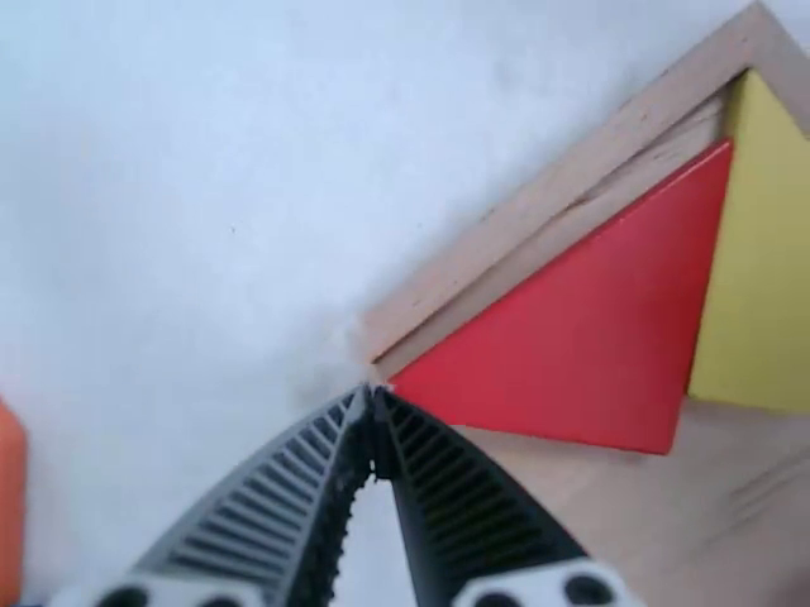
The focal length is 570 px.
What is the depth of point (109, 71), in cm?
14.6
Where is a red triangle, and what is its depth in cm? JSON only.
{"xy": [582, 354], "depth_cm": 12.9}
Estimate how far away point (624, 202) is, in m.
0.129
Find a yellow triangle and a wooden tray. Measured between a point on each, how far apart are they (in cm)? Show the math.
Yellow triangle: pixel (760, 253), depth ≈ 12.4 cm
Wooden tray: pixel (546, 202), depth ≈ 13.0 cm
Offset in the image plane ≈ 4.6 cm
Depth offset = 13.0 - 12.4 = 0.6 cm
Straight-line distance = √(offset in the image plane² + depth offset²) = √(4.6² + 0.6²) = 4.6 cm
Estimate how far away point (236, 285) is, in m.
0.146
